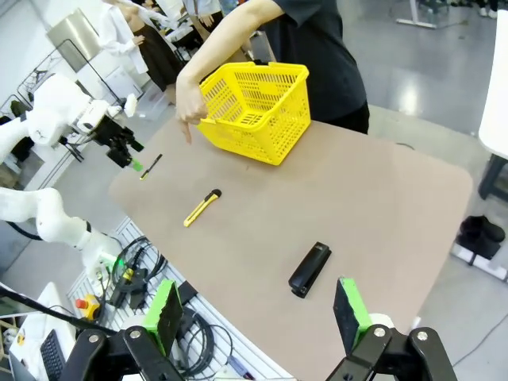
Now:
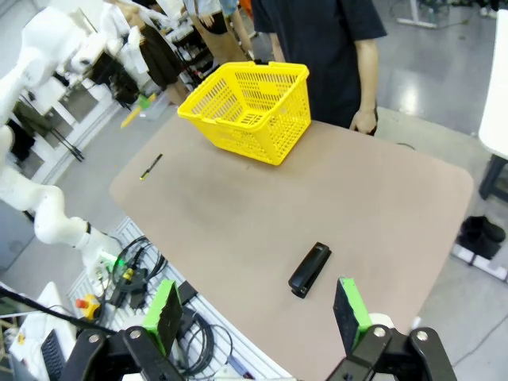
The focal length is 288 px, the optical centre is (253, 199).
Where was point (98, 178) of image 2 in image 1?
[98, 179]
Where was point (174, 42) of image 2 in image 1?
[173, 42]
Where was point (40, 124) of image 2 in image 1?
hidden
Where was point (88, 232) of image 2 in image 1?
[89, 230]
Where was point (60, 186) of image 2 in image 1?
[59, 187]
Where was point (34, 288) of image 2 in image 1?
[34, 288]
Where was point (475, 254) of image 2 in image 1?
[474, 254]
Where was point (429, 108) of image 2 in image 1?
[428, 108]
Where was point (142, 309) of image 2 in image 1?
[142, 310]
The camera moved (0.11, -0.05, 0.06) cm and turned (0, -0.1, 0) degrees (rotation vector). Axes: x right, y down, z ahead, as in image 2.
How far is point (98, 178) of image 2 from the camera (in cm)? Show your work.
Match in image 1: (98, 179)
Lens distortion: too large to triangulate
Depth by eye ≈ 317.8 cm
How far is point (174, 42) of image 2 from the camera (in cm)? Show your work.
Match in image 1: (173, 42)
Lens distortion: too large to triangulate
Depth by eye ≈ 267.0 cm
